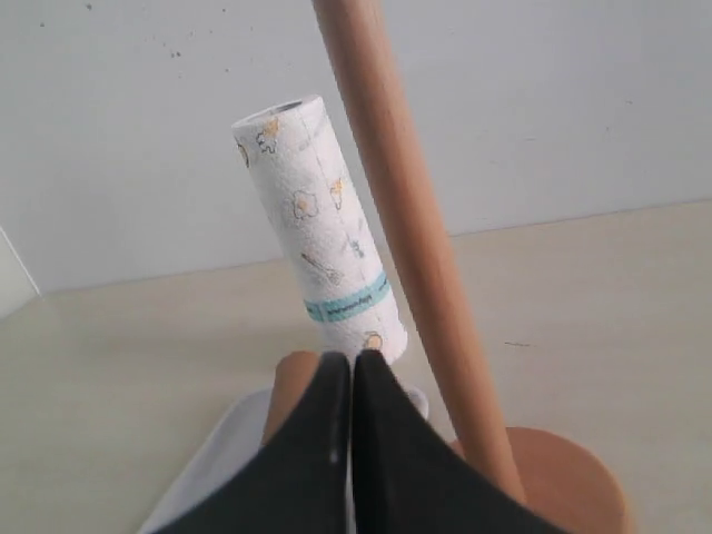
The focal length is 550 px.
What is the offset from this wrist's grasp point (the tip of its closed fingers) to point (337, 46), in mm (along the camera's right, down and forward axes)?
(-6, -104, 79)

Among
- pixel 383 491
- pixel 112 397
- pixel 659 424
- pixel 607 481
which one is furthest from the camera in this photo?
pixel 112 397

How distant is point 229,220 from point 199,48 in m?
0.248

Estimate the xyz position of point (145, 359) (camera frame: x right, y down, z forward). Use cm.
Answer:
(-25.9, 14.2, 68.4)

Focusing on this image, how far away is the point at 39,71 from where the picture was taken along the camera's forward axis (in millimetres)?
799

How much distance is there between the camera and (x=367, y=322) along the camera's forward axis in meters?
0.510

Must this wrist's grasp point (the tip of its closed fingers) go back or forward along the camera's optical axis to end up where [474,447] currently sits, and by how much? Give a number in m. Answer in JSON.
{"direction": "forward", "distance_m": 0.156}

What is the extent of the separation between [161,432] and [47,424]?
0.593ft

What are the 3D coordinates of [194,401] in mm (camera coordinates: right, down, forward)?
(-164, 160, 566)

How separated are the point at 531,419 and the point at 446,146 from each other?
374 millimetres

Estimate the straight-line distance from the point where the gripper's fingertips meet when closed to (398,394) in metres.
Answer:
0.026

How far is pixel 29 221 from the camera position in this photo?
987 mm

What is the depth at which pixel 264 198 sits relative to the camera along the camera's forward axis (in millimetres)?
470

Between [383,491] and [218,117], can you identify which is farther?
[218,117]

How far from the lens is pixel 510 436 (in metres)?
0.364

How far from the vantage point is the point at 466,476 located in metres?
0.071

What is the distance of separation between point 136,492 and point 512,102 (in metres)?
0.547

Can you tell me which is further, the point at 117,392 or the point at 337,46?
the point at 117,392

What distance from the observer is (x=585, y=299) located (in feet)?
1.704

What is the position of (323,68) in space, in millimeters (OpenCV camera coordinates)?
(-37, -212, 658)

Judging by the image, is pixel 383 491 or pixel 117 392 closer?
pixel 383 491

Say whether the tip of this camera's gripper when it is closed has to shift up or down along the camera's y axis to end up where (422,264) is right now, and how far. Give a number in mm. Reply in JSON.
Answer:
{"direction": "up", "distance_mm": 24}

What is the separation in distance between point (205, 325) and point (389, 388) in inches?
25.85

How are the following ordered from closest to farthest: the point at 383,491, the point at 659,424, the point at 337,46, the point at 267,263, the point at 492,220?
the point at 383,491
the point at 337,46
the point at 659,424
the point at 492,220
the point at 267,263

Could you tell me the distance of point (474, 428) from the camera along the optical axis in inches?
10.58

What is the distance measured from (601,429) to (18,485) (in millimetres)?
527

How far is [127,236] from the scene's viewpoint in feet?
3.004
